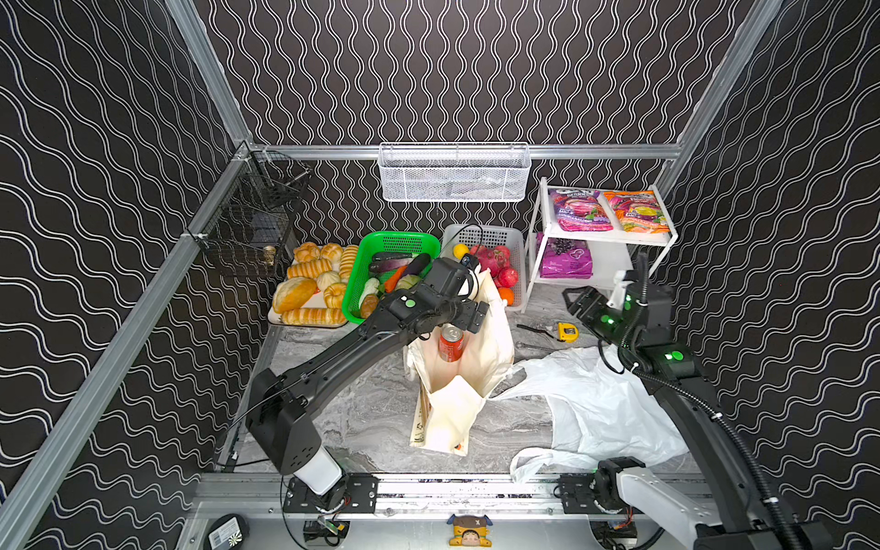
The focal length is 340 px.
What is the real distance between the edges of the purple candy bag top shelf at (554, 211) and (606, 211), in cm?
12.1
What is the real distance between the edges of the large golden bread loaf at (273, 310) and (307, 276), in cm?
14.7
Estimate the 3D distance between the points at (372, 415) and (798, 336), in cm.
90.0
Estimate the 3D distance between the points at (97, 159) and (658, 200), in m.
1.117
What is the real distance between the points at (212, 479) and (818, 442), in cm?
121.0
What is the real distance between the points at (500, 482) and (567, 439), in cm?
19.4
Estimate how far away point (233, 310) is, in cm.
90.1
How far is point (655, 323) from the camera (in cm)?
53.8
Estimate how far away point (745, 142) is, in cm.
75.8
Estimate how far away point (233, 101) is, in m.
0.852
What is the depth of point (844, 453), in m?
0.554
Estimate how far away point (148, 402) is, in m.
0.633
